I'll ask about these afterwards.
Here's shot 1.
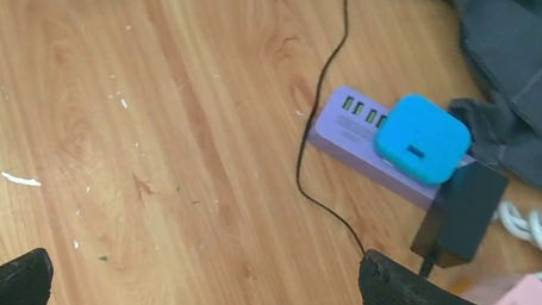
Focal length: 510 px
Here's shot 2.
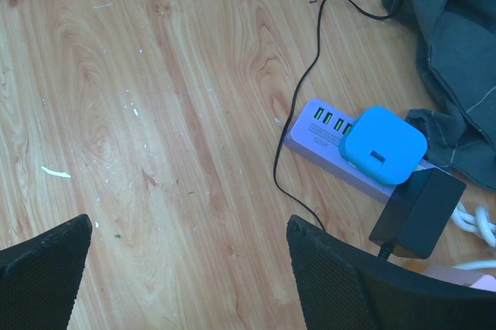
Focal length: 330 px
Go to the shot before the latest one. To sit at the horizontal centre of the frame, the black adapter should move left.
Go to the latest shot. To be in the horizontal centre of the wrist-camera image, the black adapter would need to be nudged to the left.
